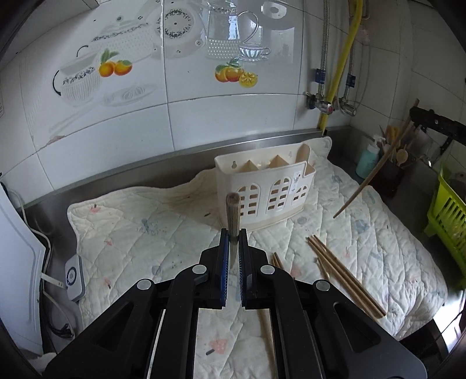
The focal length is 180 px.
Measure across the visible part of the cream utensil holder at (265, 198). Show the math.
Physical size ≈ 15.4 cm
Opposite edges: (260, 148), (272, 225)
Size in pixels = √((272 − 260)² + (225 − 148)²) = 78 px
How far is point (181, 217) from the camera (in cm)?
36.8
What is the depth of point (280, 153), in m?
0.340
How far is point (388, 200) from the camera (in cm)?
42.5
